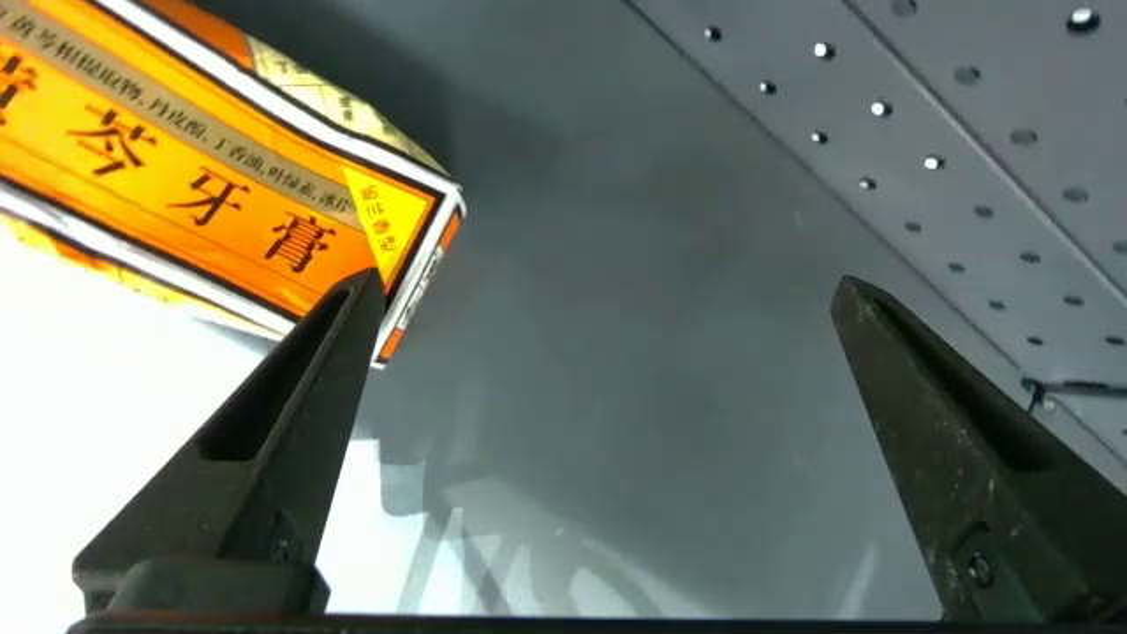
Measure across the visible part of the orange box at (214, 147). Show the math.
Actual span ≈ 6.5 cm
Edge pixels: (155, 279), (261, 43)
Apparent span = √((261 - 155)² + (279 - 43)²) = 259 px
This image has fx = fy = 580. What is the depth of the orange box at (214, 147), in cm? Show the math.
Depth = focal length × actual span / apparent span = 580 × 6.5 / 259 = 14.6 cm
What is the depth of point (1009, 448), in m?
0.08
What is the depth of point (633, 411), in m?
0.19
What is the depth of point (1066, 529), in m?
0.07
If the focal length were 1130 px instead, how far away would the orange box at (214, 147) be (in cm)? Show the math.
Depth = focal length × actual span / apparent span = 1130 × 6.5 / 259 = 28.4 cm
